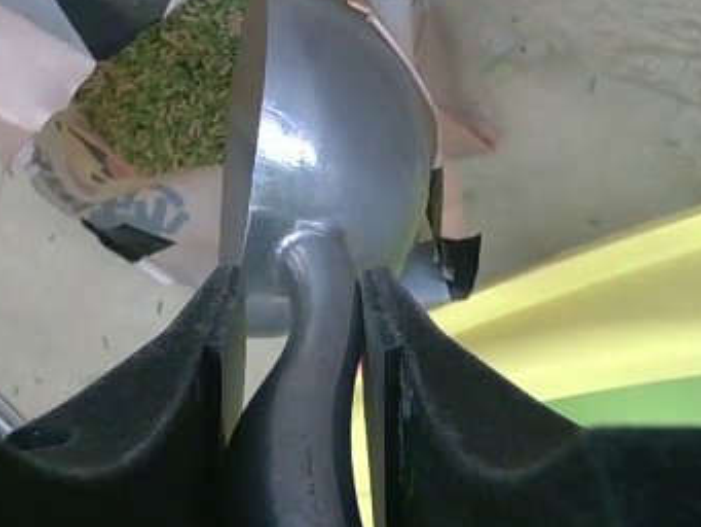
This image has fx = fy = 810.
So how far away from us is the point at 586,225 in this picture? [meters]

0.382 m

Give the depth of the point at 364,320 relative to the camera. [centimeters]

13.2 cm

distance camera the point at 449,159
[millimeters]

388 mm

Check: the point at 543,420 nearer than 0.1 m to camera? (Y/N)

Y

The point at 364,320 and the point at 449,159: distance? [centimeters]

26.6 cm

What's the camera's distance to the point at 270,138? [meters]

0.147 m

